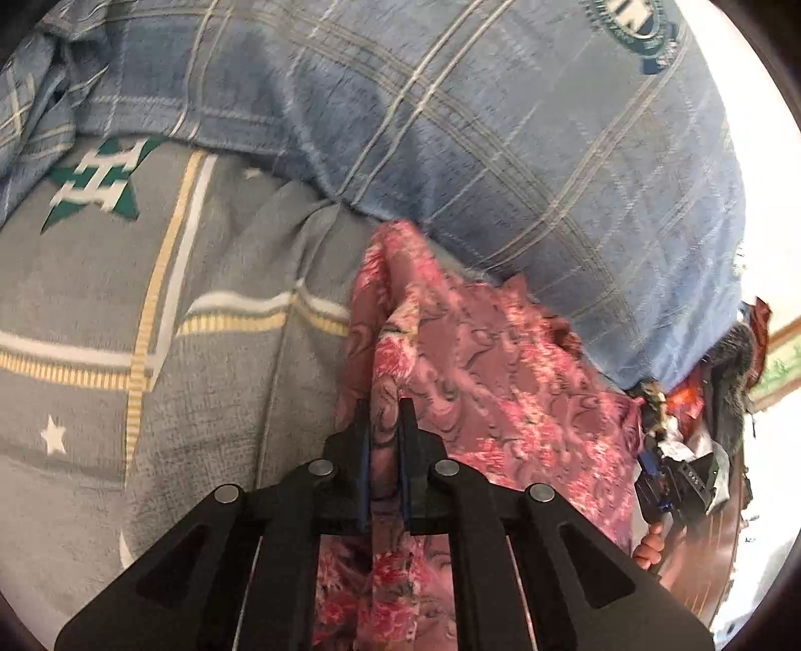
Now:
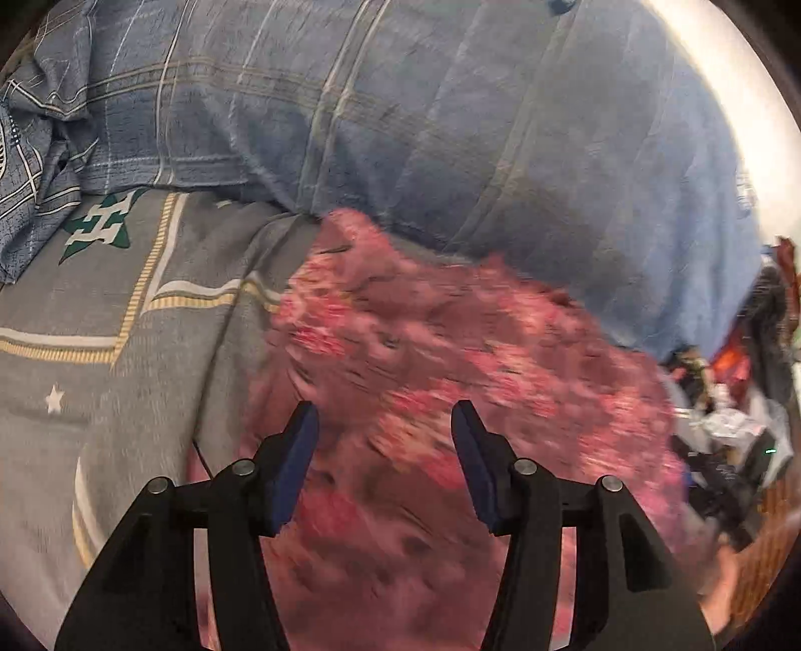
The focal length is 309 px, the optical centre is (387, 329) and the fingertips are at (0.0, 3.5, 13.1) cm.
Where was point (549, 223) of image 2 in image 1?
[574, 262]
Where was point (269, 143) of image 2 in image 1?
[328, 118]
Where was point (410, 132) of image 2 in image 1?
[485, 150]
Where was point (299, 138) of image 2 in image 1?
[365, 122]
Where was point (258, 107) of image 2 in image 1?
[327, 73]
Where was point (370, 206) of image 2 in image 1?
[419, 212]
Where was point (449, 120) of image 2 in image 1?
[525, 148]
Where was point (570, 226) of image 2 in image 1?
[591, 267]
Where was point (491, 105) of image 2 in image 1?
[565, 143]
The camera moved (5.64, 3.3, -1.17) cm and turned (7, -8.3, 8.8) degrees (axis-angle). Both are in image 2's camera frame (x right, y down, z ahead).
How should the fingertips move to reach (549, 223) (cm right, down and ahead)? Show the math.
Match in image 1: (574, 262)
Lens distortion: too large to triangulate
Depth ≈ 24.6 cm
Right of the camera ≈ 15.0 cm
Down from the camera ≈ -9.9 cm
From the fingertips = (right, down, depth) − fingertips = (15.0, -9.9, 24.6) − (0.0, 3.5, 13.1) = (15.0, -13.4, 11.5) cm
Between the fingers? no
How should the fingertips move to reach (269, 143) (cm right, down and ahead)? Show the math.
Match in image 1: (328, 118)
Lens distortion: too large to triangulate
Depth ≈ 18.1 cm
Right of the camera ≈ -8.5 cm
Down from the camera ≈ -13.4 cm
From the fingertips = (right, down, depth) − fingertips = (-8.5, -13.4, 18.1) − (0.0, 3.5, 13.1) = (-8.5, -16.9, 5.0) cm
Between the fingers? no
